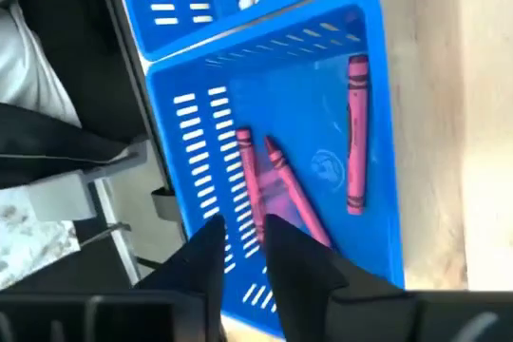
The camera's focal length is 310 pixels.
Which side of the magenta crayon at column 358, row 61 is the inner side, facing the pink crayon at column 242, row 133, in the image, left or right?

left

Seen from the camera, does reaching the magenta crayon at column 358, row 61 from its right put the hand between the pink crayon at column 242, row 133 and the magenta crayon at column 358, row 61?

no

